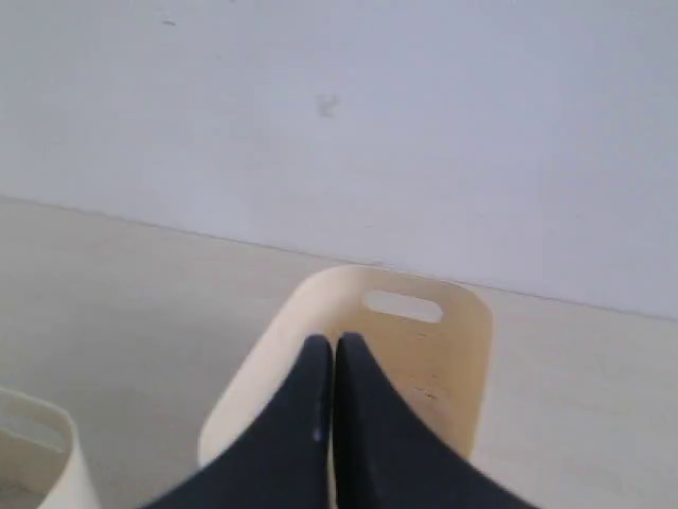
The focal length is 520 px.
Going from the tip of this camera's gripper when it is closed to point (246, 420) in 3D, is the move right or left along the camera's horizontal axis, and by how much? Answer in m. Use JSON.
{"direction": "left", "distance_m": 0.071}

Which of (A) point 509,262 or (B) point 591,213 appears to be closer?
(B) point 591,213

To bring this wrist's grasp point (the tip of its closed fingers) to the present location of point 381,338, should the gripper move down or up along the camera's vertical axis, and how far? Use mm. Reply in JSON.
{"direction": "down", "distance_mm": 78}

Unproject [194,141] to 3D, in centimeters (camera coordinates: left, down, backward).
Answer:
(20.0, -12.8, -73.4)

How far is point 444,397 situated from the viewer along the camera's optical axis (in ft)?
1.756

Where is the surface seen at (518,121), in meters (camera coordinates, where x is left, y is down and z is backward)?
(-0.188, -0.116, -0.545)

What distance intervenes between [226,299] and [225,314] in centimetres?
3.0

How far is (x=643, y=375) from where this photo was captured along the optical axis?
1.783ft

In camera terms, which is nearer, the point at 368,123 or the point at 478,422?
the point at 478,422

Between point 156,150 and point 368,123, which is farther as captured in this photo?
point 156,150

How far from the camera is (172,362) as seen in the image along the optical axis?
610 millimetres

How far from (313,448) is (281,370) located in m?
0.402

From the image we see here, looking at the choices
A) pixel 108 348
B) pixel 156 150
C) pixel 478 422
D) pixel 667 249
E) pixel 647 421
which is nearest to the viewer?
pixel 478 422

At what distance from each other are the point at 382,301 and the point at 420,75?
9.99 inches

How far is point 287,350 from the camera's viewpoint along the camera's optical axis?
46.8cm

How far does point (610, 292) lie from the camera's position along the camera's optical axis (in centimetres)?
61.9

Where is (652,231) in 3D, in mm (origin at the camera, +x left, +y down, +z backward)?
(-334, -1, -559)

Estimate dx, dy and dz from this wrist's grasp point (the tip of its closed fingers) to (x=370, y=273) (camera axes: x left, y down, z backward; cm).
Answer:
(-3.3, 0.7, -38.8)

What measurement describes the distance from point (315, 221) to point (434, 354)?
0.278 m

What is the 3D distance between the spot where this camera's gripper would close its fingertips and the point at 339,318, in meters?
0.419

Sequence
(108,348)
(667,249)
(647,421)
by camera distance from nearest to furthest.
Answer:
(647,421), (667,249), (108,348)

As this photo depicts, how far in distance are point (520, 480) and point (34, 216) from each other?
0.879m

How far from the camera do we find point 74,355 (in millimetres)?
629

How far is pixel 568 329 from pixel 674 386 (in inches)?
4.51

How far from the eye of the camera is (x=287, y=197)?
2.382 feet

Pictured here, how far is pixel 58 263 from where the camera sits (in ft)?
2.625

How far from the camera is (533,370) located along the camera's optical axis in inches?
22.01
